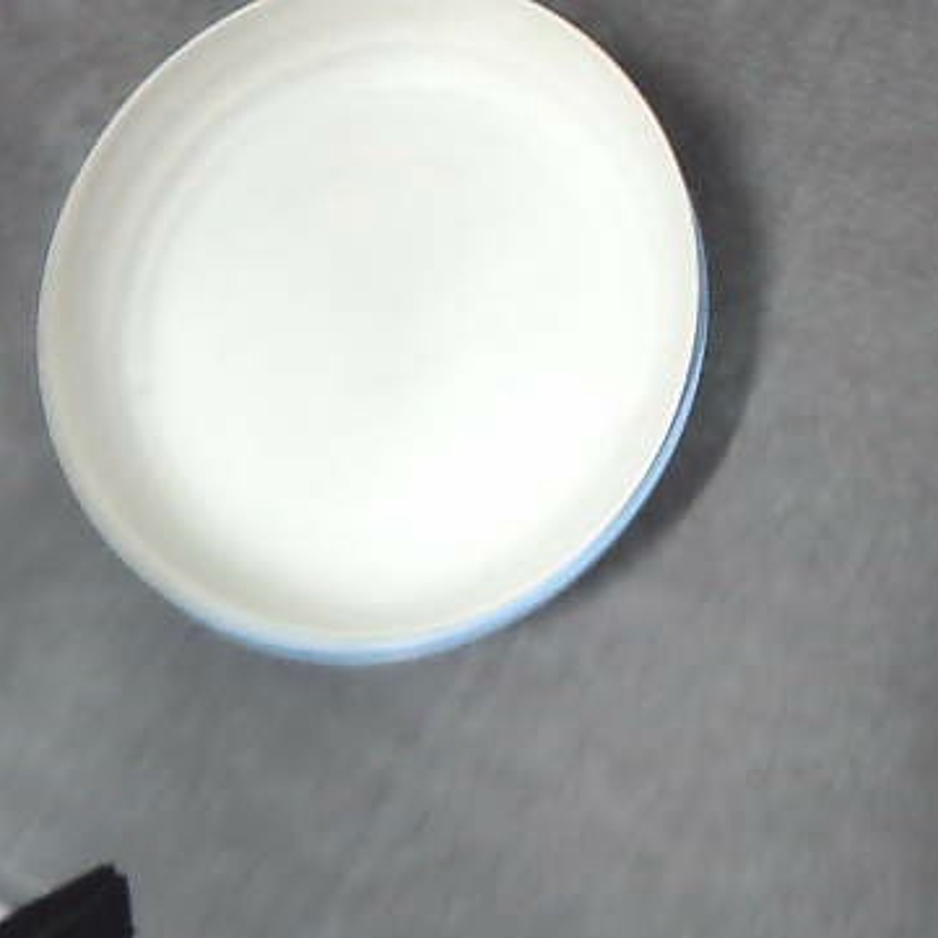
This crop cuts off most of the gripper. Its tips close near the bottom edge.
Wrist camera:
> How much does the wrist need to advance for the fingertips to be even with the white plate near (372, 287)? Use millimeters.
279 mm
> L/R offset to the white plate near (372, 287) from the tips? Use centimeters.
5.9 cm to the left
